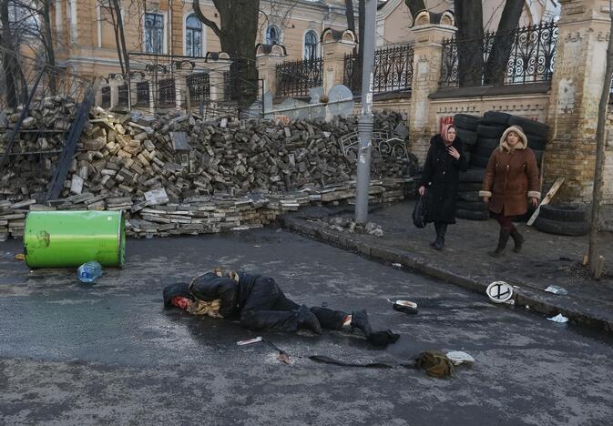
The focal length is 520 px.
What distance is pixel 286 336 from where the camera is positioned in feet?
15.2

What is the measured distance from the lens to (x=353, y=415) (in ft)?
11.0

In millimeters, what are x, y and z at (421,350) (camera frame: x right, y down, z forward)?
(973, 1169, 4418)

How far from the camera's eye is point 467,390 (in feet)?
12.2

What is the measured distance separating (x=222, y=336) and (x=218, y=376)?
789 millimetres

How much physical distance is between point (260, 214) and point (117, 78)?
16.2 m

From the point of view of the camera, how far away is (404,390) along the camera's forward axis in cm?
369

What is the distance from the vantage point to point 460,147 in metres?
7.53

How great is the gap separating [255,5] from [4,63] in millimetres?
8767

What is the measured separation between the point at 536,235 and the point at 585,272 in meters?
2.32

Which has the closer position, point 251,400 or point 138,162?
point 251,400

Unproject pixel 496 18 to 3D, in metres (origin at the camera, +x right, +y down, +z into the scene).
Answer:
(10.62, -10.85, 29.09)

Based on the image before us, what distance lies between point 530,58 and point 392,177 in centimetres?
391

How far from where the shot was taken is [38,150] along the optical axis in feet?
31.5

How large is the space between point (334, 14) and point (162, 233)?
3783 centimetres

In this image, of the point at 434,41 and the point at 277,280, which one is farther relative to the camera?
the point at 434,41

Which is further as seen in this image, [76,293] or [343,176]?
[343,176]

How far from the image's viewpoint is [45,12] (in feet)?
81.7

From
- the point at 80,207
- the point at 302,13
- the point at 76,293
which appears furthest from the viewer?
the point at 302,13

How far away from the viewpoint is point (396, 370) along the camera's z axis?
4.02m

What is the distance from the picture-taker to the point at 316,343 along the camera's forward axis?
4516mm

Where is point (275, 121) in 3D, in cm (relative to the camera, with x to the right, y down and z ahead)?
(-77, -227, 1295)

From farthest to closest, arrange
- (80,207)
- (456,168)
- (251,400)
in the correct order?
(80,207) > (456,168) > (251,400)
